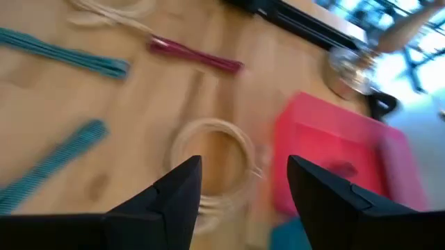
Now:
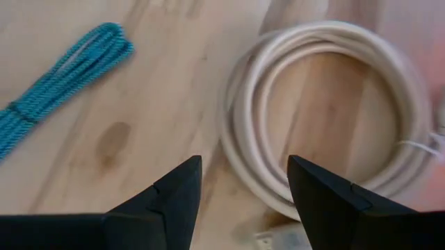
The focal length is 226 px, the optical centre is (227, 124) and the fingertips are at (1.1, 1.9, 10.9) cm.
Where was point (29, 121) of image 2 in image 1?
[43, 177]
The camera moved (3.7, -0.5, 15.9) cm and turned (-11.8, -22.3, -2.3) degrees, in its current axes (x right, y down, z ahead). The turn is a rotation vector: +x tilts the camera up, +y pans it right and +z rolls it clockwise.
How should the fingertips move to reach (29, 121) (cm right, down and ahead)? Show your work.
Match in image 1: (43, 177)
Lens distortion: small
Corrected for the turn = (43, 177) rotated by (11.8, 22.3, 2.3) degrees = (160, 119)
Disparity in x = 160 - 29 = 131 px
Pixels from centre = 160 - 227 = -67 px
Depth = (focal length × move right - pixels from centre × move ahead) / disparity = (226 × 3.7 - (-67) × 15.9) / 131 = (836.2 - (-1065.3)) / 131 = 1901.5 / 131 = 14.5 cm
Right of the camera ≈ -12.9 cm
Down from the camera ≈ -0.2 cm
Offset = (right, down, depth) - fingertips = (-12.9, -0.2, 14.5) - (1.1, 1.9, 10.9) = (-14.0, -2.1, 3.6) cm
Between the fingers? no
